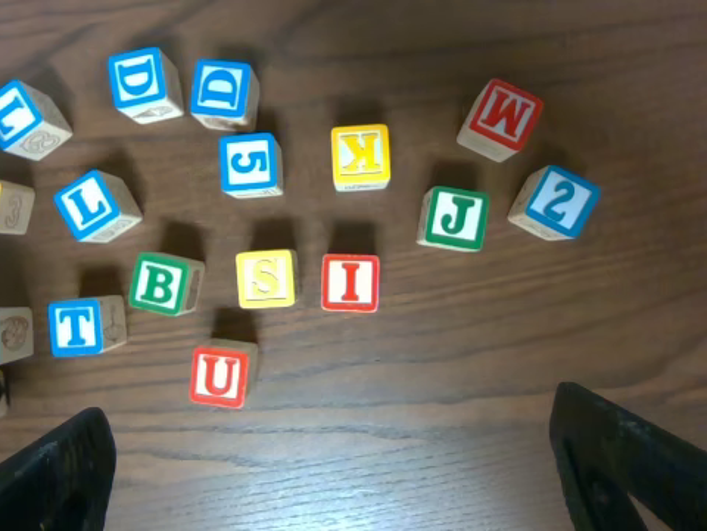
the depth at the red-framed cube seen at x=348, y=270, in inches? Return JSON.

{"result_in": 10}

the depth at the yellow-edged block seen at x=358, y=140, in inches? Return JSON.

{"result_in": 10}

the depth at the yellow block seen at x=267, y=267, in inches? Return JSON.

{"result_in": 10}

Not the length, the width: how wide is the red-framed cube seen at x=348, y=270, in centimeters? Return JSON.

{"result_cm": 3}

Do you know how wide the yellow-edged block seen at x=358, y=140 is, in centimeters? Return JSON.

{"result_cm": 3}

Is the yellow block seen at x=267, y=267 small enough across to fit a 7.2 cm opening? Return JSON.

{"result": true}

